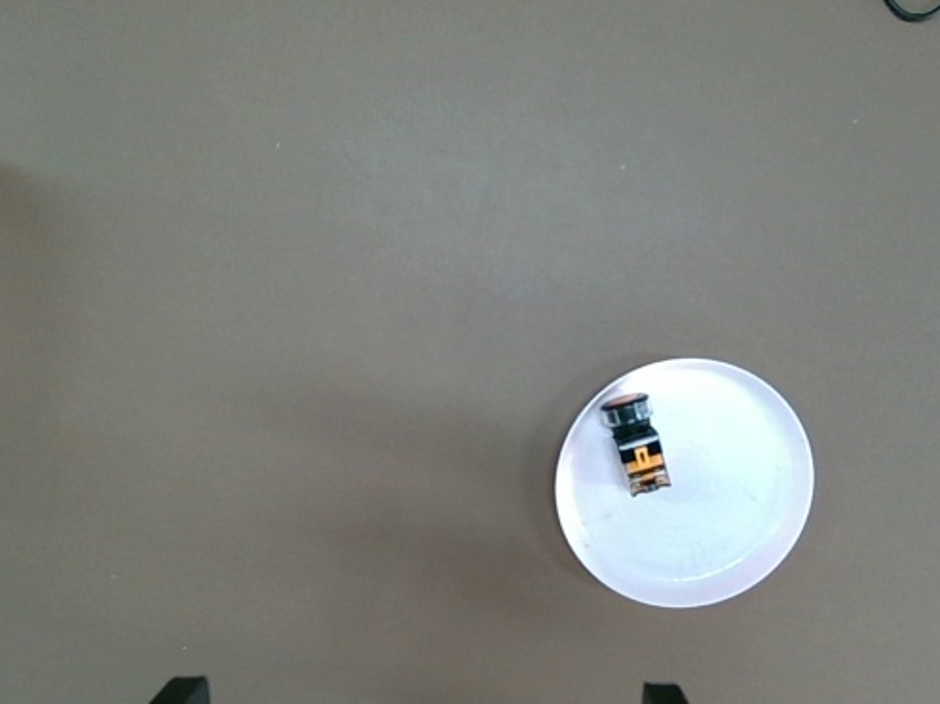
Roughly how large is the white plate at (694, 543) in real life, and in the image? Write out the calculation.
Physical size ≈ 18.8 cm
Edges: (555, 482), (811, 482)
Apparent size = 811 - 555 = 256 px
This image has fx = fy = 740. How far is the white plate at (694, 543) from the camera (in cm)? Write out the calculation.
Depth = focal length · physical size / apparent size = 740 · 18.8 / 256 = 54.3 cm
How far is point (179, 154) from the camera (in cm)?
52.2
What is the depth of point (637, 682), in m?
0.58
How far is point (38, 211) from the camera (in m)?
0.53
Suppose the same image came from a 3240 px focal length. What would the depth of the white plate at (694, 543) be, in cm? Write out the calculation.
Depth = focal length · physical size / apparent size = 3240 · 18.8 / 256 = 237.9 cm
